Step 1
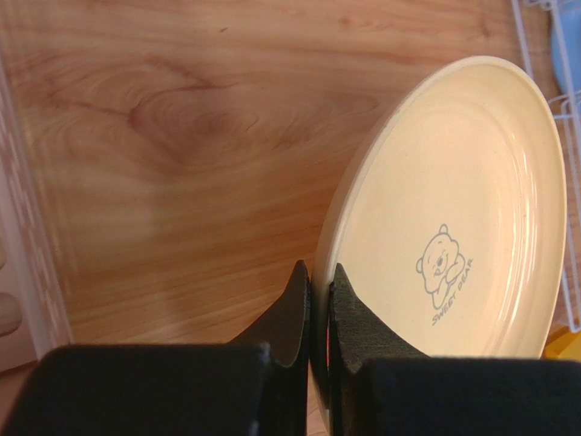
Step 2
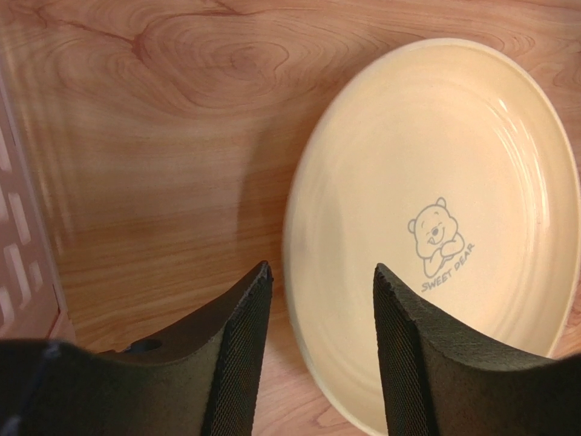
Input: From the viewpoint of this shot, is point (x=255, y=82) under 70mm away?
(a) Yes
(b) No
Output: (b)
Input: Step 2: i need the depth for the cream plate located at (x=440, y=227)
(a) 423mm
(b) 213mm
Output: (b)
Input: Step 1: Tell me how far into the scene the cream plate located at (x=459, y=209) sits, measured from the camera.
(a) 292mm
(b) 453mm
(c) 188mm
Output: (c)
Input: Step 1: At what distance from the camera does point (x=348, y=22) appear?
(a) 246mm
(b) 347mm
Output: (a)
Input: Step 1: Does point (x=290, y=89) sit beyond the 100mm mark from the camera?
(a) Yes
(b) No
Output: (a)
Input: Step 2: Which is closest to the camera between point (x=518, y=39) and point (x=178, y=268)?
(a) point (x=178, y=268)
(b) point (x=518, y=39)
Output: (a)
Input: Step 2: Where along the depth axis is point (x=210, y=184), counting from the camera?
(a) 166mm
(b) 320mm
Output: (a)
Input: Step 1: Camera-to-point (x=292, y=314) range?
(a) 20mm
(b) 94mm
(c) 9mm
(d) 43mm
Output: (b)
